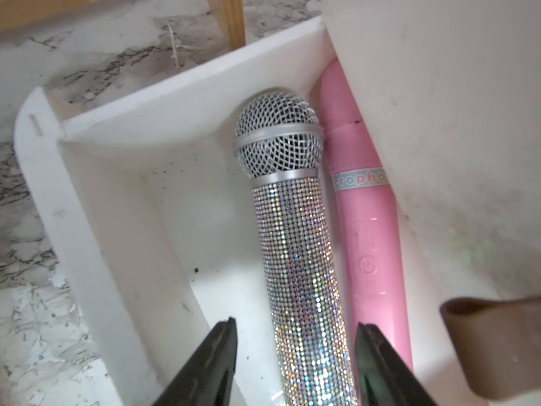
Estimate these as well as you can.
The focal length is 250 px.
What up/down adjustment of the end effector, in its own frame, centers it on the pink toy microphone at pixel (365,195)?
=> Up 2.2 centimetres.
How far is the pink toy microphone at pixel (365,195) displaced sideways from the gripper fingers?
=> Right 3.9 centimetres.
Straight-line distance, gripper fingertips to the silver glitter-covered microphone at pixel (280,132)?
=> 8.3 centimetres.
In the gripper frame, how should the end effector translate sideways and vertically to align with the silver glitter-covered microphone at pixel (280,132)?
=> Left 0.7 centimetres / up 5.6 centimetres.
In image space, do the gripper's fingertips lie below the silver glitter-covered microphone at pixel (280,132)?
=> Yes.
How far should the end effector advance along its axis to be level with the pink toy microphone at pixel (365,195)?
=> 6.3 centimetres.
